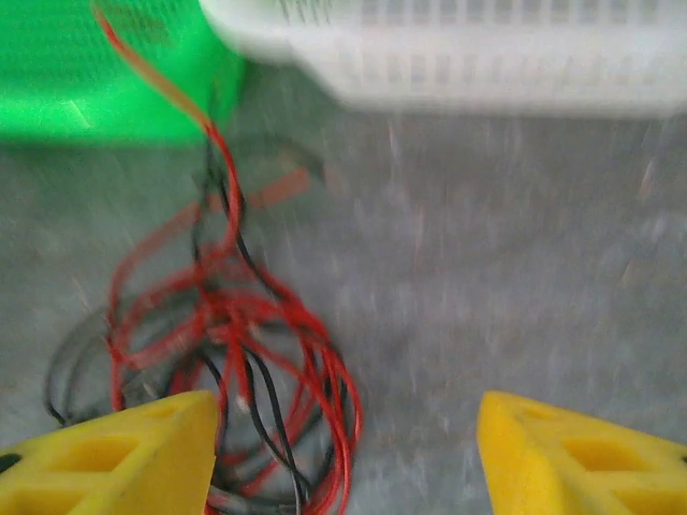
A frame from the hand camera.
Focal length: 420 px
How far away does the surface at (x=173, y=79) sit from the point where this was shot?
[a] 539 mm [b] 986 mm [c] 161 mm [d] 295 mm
c
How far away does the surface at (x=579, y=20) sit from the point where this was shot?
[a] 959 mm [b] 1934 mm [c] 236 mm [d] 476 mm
c
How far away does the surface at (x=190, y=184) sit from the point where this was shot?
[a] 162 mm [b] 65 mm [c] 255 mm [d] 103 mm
c
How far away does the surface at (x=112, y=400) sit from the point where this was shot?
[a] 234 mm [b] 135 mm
a
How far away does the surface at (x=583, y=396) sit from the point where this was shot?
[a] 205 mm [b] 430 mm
a
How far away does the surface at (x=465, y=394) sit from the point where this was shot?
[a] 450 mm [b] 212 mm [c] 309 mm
b
